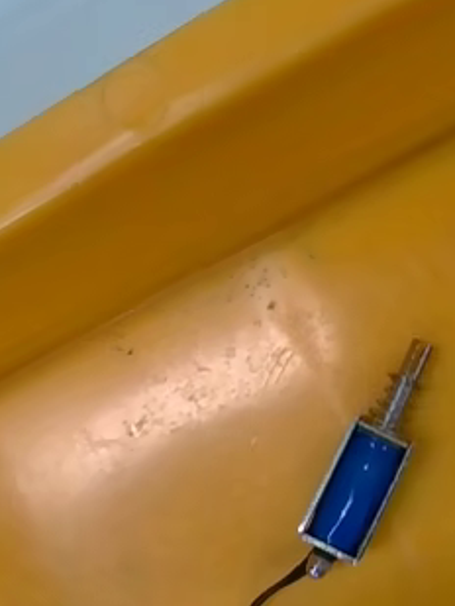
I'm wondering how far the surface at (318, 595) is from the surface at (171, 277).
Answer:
8.4 centimeters
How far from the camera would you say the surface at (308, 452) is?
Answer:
18.2 centimeters
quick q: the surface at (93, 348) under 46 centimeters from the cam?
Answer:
Yes
